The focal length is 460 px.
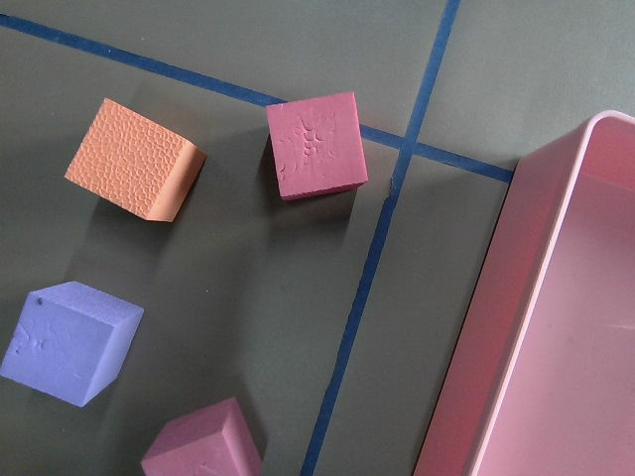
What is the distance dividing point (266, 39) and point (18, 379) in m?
0.299

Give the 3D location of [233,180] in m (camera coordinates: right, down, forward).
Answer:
(-0.067, -0.044, 0.359)

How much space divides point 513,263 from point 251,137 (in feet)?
0.699

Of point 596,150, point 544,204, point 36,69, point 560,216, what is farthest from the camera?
point 36,69

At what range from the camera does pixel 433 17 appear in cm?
36.0

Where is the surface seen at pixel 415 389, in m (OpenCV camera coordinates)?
(0.077, 0.122, 0.367)

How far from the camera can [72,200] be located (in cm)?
35.6

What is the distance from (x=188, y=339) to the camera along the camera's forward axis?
0.361 meters

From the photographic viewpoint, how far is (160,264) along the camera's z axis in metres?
0.359

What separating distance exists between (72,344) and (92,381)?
28 millimetres

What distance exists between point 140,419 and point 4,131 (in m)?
0.248

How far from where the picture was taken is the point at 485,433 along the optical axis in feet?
0.882

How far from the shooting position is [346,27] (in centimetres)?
35.9

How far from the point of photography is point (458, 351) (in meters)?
0.358

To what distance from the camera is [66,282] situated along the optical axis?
346 mm

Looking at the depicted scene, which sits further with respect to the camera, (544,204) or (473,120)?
(473,120)

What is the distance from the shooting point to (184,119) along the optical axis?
35.7 cm

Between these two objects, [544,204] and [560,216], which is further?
[544,204]

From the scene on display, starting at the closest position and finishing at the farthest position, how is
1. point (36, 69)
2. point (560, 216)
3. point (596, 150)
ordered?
1. point (560, 216)
2. point (596, 150)
3. point (36, 69)

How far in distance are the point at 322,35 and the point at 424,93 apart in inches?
3.60

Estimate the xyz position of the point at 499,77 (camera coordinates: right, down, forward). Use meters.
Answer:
(0.143, -0.126, 0.363)

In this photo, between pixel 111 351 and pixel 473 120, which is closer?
pixel 111 351

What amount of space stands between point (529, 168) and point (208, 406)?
305mm
